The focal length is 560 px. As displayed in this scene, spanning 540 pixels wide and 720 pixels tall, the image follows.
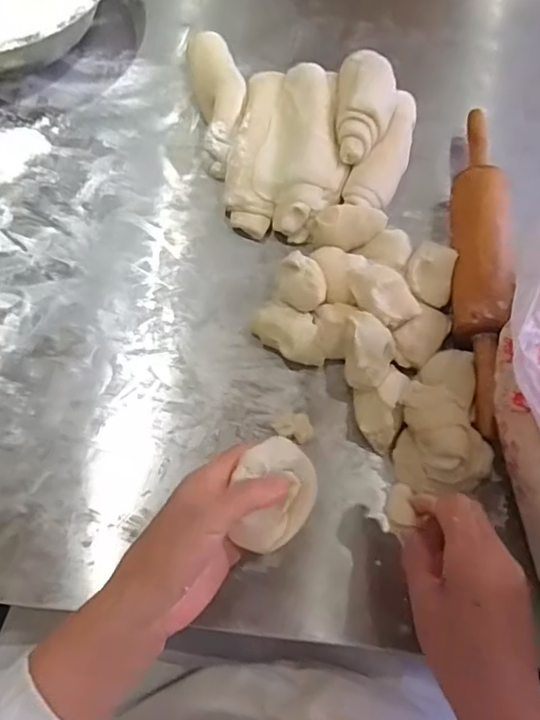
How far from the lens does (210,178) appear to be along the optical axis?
56.8 cm

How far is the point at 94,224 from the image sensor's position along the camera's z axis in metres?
0.539

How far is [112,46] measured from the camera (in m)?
0.621

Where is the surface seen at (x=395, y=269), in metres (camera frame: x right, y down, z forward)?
(0.114, -0.082, 0.511)

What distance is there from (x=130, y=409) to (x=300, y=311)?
0.167 metres

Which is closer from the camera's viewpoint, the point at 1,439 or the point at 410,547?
the point at 410,547

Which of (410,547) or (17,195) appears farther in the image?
(17,195)

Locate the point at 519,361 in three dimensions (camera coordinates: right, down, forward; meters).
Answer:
(0.154, 0.001, 0.349)

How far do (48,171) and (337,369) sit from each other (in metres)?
0.343

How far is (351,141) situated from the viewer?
0.538m

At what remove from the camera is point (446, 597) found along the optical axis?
0.349 m

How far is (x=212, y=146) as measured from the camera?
1.787 feet

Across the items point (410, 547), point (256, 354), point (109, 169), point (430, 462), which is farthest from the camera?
point (109, 169)

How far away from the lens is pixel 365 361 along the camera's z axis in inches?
17.82

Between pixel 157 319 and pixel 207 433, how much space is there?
113 mm

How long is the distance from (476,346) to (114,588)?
13.43 inches

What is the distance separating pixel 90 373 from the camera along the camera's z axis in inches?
19.27

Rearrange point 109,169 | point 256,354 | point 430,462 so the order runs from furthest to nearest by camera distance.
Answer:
point 109,169 > point 256,354 > point 430,462

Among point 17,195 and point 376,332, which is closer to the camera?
point 376,332

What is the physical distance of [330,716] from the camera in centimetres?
44.9

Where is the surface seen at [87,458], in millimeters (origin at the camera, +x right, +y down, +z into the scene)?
(-149, 81, 462)

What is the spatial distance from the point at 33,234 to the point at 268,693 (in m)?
0.457

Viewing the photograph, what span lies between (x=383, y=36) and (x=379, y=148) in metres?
0.201
